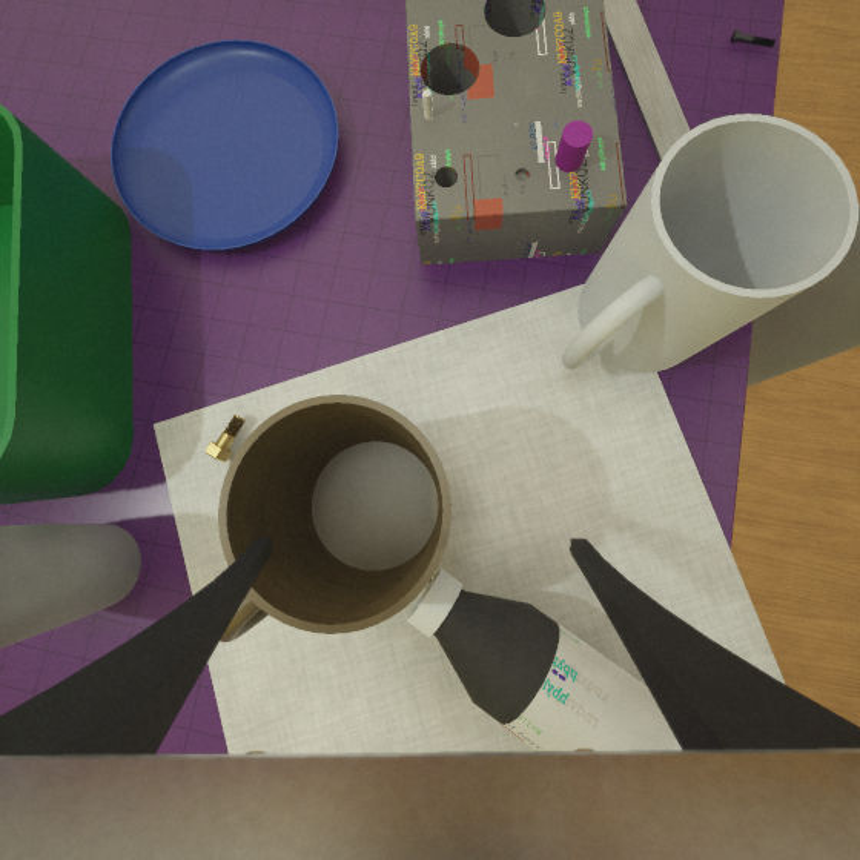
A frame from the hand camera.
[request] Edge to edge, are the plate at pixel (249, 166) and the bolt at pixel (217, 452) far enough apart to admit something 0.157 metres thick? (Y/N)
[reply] N.
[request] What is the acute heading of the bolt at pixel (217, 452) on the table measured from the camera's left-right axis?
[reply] 60 deg.
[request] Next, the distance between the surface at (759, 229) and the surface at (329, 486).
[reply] 0.251 metres.
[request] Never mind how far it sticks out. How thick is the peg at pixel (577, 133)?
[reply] 0.014 metres.
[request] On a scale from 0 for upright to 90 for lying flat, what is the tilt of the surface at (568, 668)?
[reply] 54 deg.
